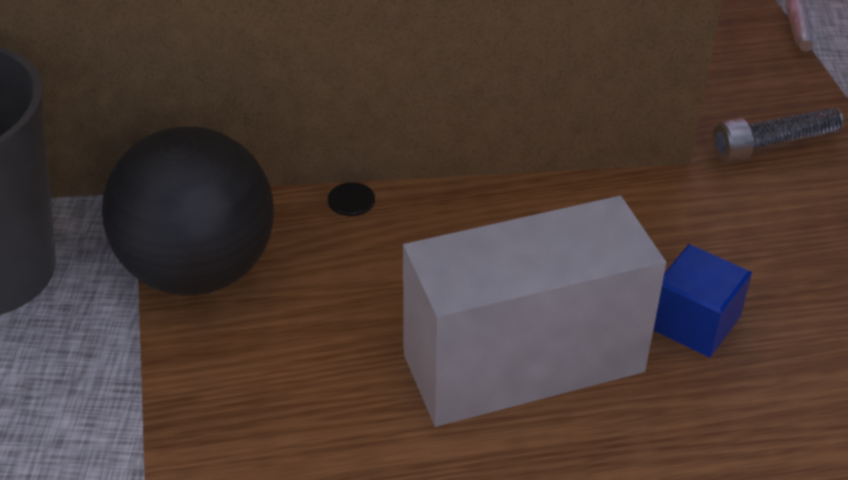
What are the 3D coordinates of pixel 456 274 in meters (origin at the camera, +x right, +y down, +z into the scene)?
(0.011, 0.012, 0.430)

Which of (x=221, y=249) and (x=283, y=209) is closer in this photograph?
(x=221, y=249)

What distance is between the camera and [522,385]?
45.6cm

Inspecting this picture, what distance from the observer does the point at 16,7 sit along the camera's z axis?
48.1 centimetres

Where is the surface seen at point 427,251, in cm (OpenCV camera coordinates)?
(0.1, 0.4, 43.8)

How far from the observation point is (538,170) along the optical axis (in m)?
0.561

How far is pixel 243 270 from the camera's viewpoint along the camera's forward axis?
483 mm

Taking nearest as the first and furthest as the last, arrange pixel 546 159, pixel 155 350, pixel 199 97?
1. pixel 155 350
2. pixel 199 97
3. pixel 546 159

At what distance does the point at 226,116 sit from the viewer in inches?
20.68

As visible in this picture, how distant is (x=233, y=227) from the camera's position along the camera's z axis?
18.35 inches

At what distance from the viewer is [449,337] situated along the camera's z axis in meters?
0.424

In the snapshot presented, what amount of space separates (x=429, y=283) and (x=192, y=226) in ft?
0.313

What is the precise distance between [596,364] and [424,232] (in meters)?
0.107

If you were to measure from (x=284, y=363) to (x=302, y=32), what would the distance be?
133mm

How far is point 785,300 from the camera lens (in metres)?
0.504

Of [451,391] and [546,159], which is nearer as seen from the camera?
[451,391]

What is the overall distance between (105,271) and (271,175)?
84mm

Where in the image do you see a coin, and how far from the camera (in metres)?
(351,199), 0.544 metres

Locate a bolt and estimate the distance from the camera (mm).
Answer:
(771,132), 563 mm
